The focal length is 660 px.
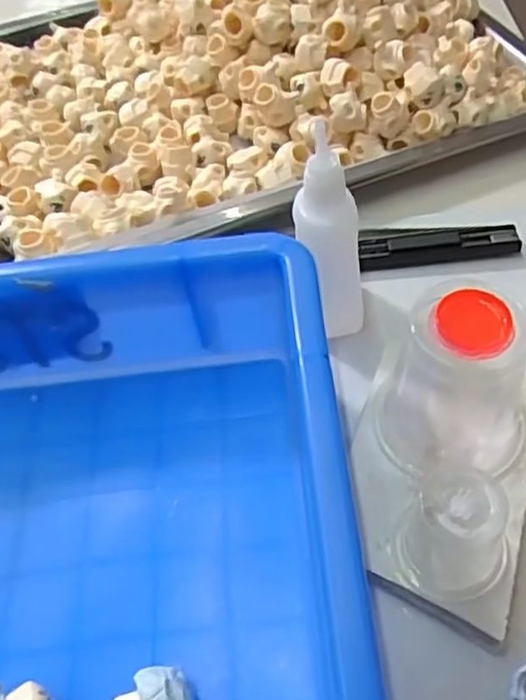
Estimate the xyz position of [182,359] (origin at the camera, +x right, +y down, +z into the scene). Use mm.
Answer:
(-34, 5, 295)

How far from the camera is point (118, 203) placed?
0.35 metres

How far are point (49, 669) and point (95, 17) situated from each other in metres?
0.41

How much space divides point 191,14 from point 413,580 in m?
0.34

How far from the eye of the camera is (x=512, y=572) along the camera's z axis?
0.719 feet

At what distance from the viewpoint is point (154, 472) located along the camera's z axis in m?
0.27

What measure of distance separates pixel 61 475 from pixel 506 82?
328 millimetres

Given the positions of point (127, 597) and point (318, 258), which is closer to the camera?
point (127, 597)

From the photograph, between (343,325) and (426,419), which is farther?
(343,325)

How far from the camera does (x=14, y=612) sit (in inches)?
9.34

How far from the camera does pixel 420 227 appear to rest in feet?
1.10

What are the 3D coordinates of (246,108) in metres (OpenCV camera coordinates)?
(-0.008, -0.135, 0.381)

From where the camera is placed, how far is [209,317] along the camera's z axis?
278 millimetres

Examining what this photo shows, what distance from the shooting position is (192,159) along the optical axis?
1.191 feet

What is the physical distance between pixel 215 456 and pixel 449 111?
230 mm

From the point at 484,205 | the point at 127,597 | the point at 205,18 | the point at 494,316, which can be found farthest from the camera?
the point at 205,18

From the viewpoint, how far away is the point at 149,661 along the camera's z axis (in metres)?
0.22

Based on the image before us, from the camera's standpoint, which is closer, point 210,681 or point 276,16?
point 210,681

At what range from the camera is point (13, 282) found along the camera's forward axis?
10.12 inches

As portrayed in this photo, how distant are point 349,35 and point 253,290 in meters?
0.18

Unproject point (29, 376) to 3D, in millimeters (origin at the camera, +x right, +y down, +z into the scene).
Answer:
(-100, 12, 297)

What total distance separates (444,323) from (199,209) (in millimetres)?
164

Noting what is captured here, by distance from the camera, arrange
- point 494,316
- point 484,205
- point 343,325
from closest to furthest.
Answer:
point 494,316 < point 343,325 < point 484,205
